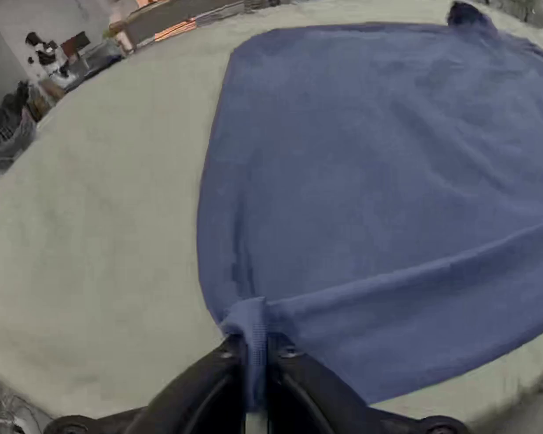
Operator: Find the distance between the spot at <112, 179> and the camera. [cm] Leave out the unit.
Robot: 20.6
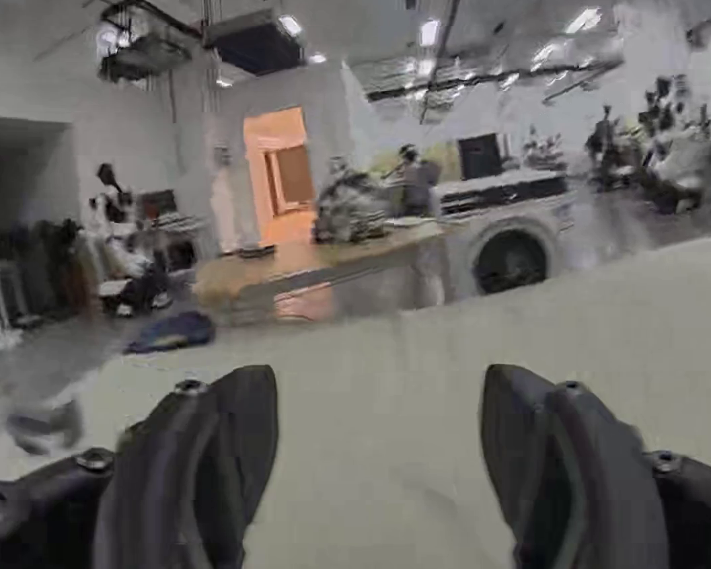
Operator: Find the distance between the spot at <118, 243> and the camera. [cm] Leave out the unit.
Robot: 339.1
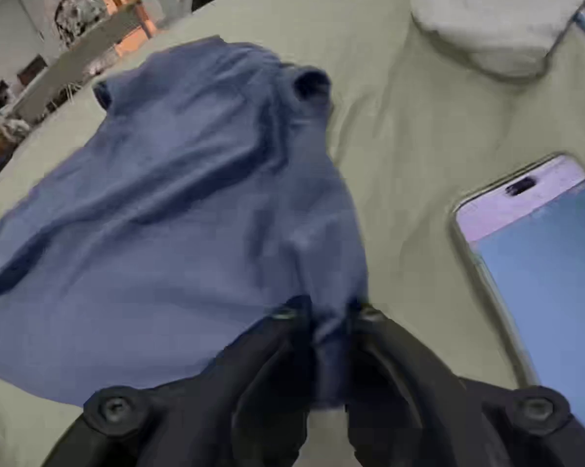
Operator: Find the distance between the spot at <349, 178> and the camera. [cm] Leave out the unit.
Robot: 13.0
